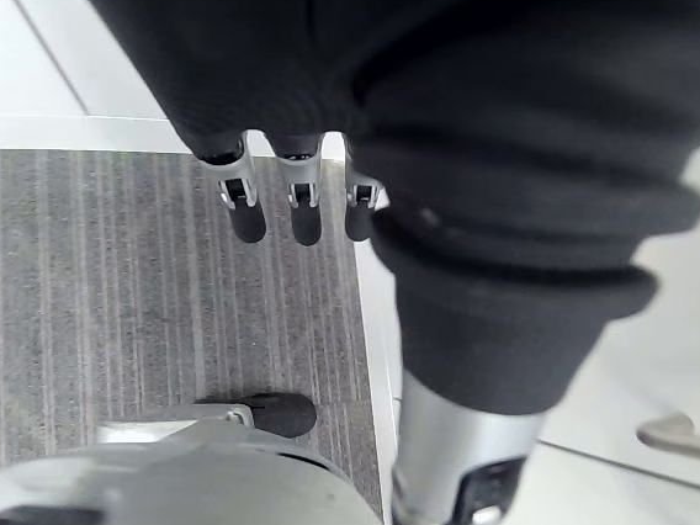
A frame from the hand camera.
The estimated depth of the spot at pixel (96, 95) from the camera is 47.3 cm.
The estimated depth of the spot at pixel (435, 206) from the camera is 6.1 cm.
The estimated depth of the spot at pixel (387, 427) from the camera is 57.2 cm.
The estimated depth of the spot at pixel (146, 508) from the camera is 6.6 cm.
